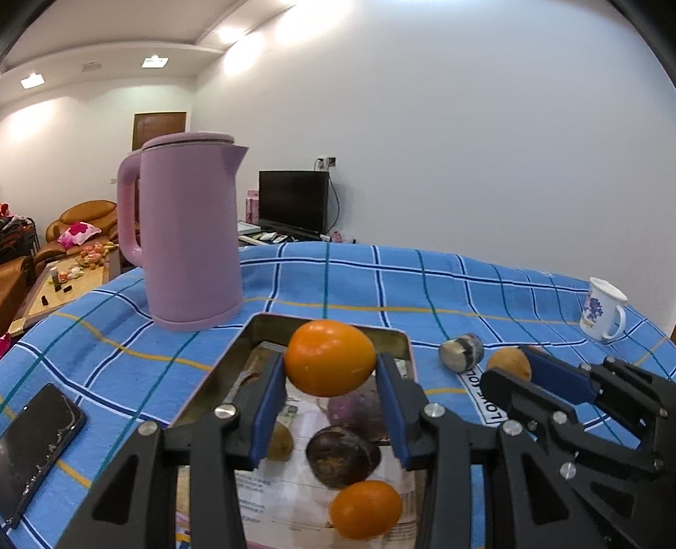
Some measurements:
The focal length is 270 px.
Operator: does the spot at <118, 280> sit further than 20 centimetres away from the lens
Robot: yes
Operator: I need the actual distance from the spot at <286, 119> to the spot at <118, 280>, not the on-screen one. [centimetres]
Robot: Close to 216.4 centimetres.
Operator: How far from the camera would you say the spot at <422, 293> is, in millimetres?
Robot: 400 millimetres or so.
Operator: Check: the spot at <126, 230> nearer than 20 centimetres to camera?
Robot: no
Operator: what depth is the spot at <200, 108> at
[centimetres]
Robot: About 302.2 centimetres.
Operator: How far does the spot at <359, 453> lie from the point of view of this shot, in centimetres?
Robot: 12.7 centimetres.
